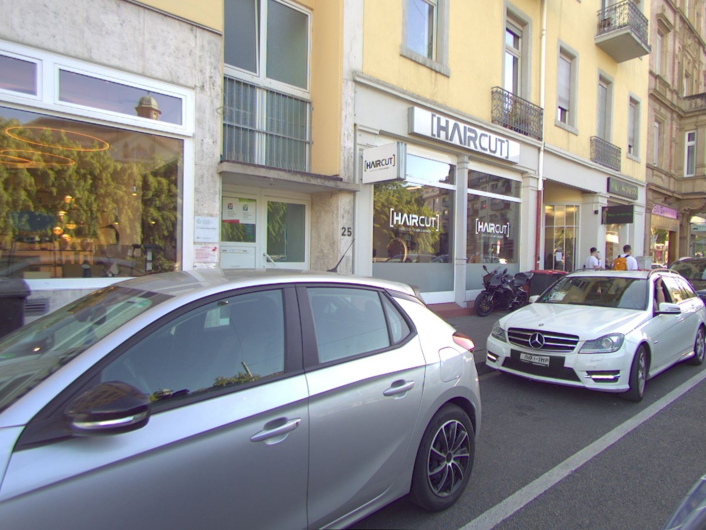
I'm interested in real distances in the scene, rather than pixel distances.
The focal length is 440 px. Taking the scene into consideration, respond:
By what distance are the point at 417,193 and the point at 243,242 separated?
32.0 ft

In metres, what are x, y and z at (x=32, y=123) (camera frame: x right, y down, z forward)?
(-4.15, -1.77, 5.75)

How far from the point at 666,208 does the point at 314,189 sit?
18.4 m

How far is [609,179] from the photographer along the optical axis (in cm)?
1525

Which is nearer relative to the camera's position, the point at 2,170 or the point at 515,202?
the point at 515,202

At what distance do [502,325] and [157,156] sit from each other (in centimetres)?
622

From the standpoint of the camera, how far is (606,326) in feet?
15.9

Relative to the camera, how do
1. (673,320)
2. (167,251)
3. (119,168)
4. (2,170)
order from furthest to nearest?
(2,170)
(119,168)
(167,251)
(673,320)

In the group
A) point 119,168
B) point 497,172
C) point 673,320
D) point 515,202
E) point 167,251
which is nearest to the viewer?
point 673,320

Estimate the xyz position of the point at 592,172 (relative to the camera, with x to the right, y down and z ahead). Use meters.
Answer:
(7.96, -2.97, 14.33)

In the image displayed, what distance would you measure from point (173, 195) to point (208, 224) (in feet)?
3.71

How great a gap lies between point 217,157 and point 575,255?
14.1 metres

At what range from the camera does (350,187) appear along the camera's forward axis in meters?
7.81

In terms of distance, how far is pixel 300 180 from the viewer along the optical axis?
710 cm

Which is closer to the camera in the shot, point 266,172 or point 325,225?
point 266,172

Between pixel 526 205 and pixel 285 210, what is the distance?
684 centimetres

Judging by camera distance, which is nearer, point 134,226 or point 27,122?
point 27,122

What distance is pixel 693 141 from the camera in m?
20.7

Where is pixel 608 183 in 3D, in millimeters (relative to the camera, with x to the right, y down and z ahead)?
(8986, -2767, 15191)

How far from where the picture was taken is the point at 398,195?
15.9 metres

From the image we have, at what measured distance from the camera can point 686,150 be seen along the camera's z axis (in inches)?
814

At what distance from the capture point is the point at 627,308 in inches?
206

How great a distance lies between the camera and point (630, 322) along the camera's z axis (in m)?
4.89
